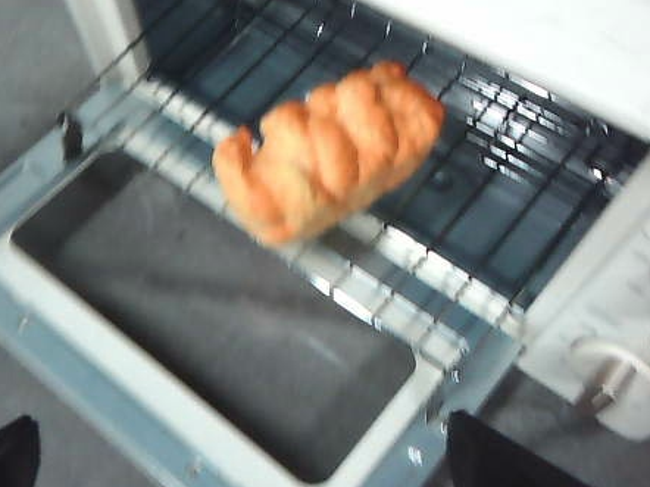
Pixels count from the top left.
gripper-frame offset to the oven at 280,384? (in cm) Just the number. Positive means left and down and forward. -2.1, 11.8, 21.7
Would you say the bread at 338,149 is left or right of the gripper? right
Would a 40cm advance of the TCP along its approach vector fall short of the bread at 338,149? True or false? False
